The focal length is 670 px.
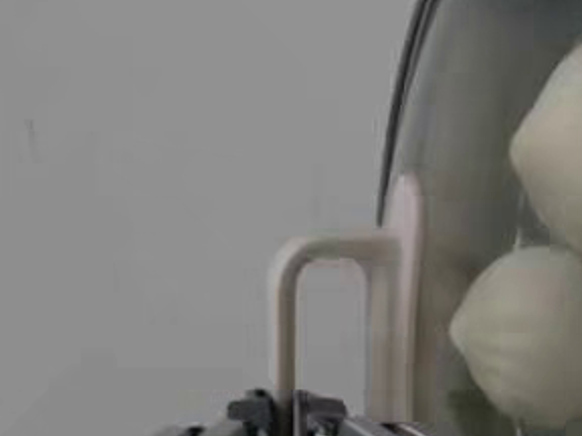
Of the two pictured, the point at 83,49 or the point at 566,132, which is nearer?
the point at 566,132

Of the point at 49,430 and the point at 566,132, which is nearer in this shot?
the point at 566,132

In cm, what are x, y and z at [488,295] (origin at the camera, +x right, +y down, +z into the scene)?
(8.6, 3.5, 30.0)

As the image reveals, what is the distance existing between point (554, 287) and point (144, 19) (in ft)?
1.213

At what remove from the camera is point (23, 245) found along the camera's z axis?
0.493 metres

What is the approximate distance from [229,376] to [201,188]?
145 millimetres

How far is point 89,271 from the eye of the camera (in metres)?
0.496

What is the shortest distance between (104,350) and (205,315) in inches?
3.19

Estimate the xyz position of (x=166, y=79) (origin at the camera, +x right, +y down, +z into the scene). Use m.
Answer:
(-0.096, -0.105, 0.511)

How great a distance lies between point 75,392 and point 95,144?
0.189 metres

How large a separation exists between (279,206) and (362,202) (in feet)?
0.209

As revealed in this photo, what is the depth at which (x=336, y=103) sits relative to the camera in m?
0.522

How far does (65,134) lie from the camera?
0.501 meters

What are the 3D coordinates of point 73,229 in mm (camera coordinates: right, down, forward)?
(-166, 9, 497)

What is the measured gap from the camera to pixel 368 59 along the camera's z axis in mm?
526

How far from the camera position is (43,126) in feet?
1.642

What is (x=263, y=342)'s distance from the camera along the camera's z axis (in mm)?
505

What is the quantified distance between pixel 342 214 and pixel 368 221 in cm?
2.1

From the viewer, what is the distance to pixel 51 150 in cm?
50.0

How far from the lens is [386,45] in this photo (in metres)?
0.528
